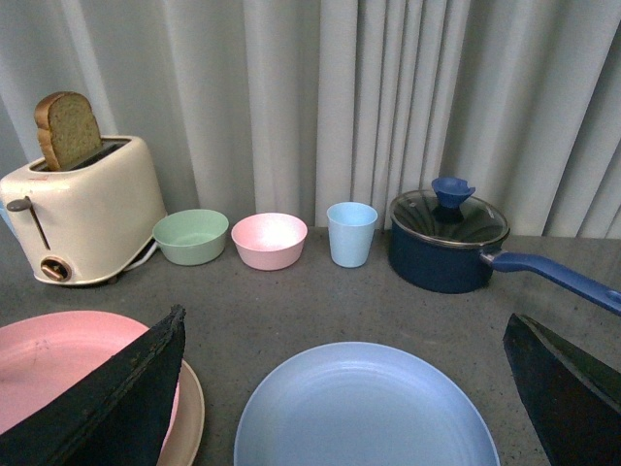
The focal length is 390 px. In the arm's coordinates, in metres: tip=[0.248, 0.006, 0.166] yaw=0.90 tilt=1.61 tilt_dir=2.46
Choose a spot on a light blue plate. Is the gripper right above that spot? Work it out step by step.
Light blue plate: pixel (360, 408)
Where the gripper would land: below the image
Gap right in the image ≈ 0.035 m
Gap up in the image ≈ 0.178 m
Image right, in the arm's axes = (cos(yaw), sin(yaw)) = (cos(0.90), sin(0.90)) = (0.622, 0.783)
Image up, in the arm's axes = (-sin(yaw), cos(yaw)) = (-0.783, 0.622)
Move = gap right * image right + gap up * image up = 0.035 * (0.622, 0.783) + 0.178 * (-0.783, 0.622) = (-0.118, 0.138) m
Goal = tip + move = (0.248, 0.006) + (-0.118, 0.138) = (0.130, 0.144) m
Distance to move = sqrt((-0.118)^2 + 0.138^2) = 0.182 m
Lined up (within 0.02 m)? 0.182 >= 0.02, so no
